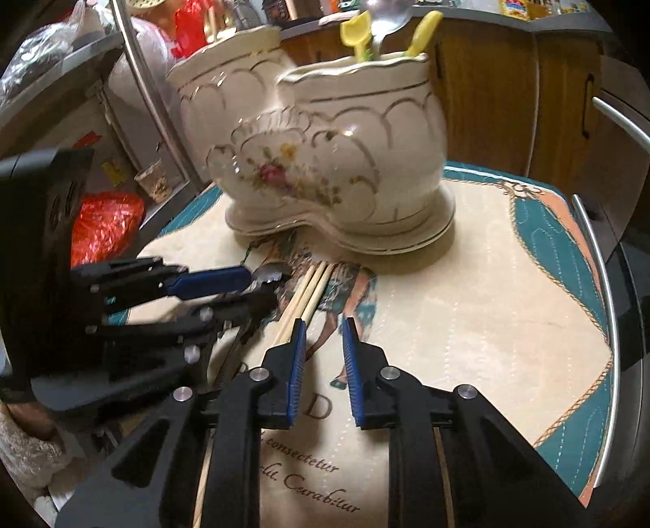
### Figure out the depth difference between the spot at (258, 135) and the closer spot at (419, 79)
0.039 meters

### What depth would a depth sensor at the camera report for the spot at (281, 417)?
0.064 meters

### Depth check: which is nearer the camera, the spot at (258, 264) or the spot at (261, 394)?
The spot at (261, 394)

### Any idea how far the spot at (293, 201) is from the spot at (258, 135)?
0.053 meters

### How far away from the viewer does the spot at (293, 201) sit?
0.162 meters

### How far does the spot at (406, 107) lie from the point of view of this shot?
0.087 meters

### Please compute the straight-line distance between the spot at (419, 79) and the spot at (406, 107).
0.017 meters

